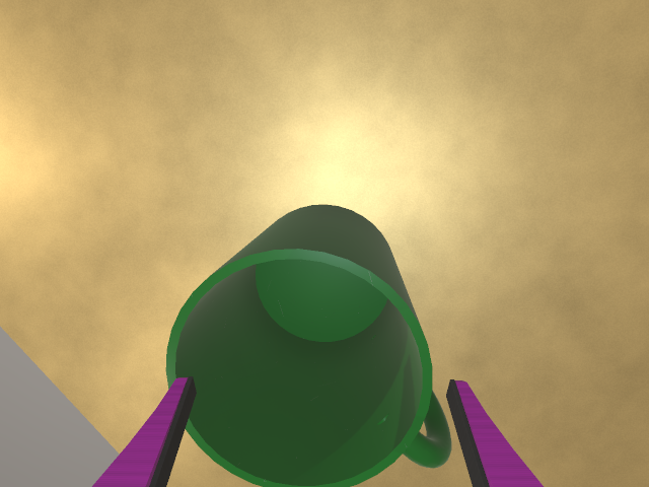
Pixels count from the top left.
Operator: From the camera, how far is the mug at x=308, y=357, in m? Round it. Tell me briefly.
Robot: Roughly 0.22 meters from the viewpoint.
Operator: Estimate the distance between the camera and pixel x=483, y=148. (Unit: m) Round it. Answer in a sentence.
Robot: Pixel x=483, y=148 sits about 0.21 meters away.
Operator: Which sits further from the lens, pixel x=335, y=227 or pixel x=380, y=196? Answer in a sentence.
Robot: Pixel x=380, y=196 sits farther back.
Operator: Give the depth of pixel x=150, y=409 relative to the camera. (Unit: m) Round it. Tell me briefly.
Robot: Roughly 0.26 meters.
